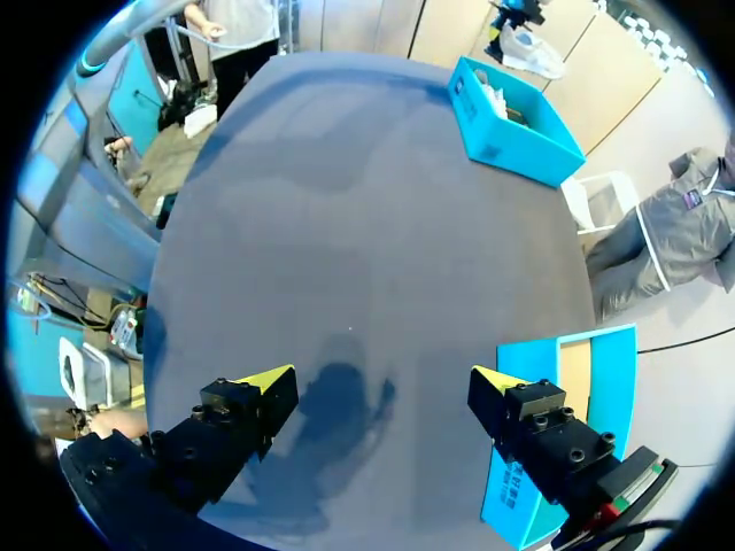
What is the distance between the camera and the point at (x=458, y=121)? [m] It's 0.517m away.
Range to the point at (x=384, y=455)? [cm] Approximately 29.8cm.
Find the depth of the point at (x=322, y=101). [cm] It's roughly 47.7cm from the lens.
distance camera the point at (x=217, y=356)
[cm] About 29.8cm.
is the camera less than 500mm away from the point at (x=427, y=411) yes
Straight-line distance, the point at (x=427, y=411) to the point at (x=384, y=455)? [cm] It's about 9.7cm.
